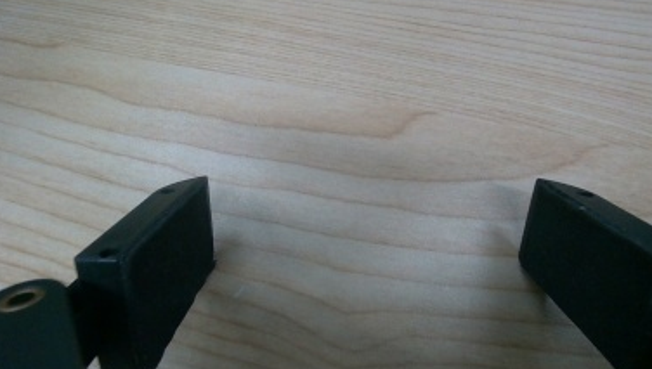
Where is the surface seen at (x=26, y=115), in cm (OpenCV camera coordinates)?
(-9.8, -2.3, 12.4)

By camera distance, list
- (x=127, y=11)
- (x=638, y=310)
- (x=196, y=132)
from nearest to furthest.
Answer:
(x=638, y=310)
(x=196, y=132)
(x=127, y=11)

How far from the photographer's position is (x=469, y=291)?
0.096 metres

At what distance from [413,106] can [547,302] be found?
6.8cm

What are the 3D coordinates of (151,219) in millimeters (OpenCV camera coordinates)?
(-32, 6, 68)

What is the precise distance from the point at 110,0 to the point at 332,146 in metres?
0.113

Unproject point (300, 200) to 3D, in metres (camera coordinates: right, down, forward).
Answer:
(-0.007, 0.004, 0.108)

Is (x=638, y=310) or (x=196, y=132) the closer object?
(x=638, y=310)

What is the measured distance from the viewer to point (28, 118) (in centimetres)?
12.3

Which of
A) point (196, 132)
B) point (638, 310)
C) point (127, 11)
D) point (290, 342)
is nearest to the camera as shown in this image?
point (638, 310)

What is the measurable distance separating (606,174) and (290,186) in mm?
94

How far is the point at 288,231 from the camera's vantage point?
0.104 m

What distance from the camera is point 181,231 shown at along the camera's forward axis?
0.243ft

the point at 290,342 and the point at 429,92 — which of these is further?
the point at 429,92

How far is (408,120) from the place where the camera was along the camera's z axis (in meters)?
0.121

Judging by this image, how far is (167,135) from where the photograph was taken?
11.9 cm

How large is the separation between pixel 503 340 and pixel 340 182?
0.058 metres

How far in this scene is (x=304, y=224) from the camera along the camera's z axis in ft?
0.344

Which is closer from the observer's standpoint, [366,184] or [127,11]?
[366,184]

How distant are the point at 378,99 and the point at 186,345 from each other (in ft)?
0.298

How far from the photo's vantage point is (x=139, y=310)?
0.201 feet

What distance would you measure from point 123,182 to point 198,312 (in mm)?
46

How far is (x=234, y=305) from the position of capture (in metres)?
0.095
